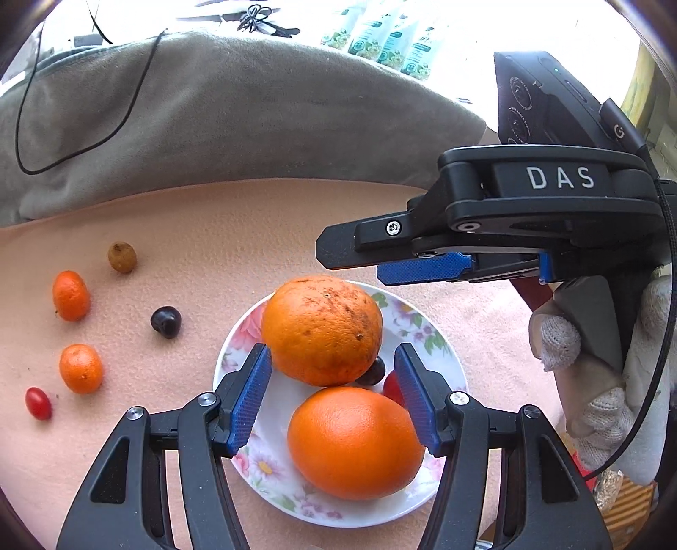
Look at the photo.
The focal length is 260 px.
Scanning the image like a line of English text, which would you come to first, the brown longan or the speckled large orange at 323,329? the brown longan
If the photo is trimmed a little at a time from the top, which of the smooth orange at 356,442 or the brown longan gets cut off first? the brown longan
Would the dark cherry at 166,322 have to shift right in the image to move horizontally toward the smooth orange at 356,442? yes
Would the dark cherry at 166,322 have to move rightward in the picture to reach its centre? yes
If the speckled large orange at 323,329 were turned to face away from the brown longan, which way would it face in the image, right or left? right
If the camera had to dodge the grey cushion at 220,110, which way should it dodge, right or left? right
